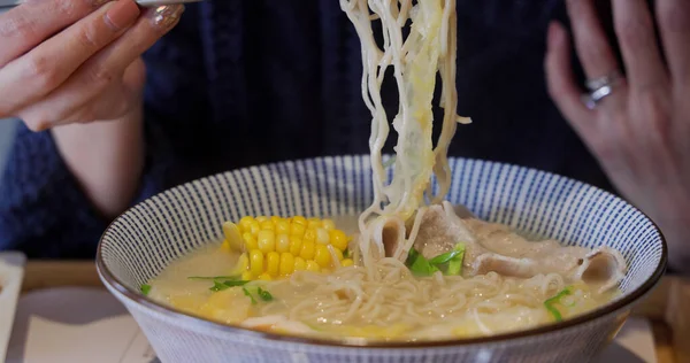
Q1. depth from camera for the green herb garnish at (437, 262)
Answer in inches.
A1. Its depth is about 15.3 inches.

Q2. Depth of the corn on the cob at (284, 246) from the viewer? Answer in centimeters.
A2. 38.7 centimeters, roughly.

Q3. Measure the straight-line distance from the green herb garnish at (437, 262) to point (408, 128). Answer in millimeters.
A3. 53 millimeters

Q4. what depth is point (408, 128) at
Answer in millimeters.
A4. Around 395 millimeters.

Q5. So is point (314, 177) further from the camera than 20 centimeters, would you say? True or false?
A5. true

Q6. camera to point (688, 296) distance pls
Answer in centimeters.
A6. Maybe 38.8 centimeters.

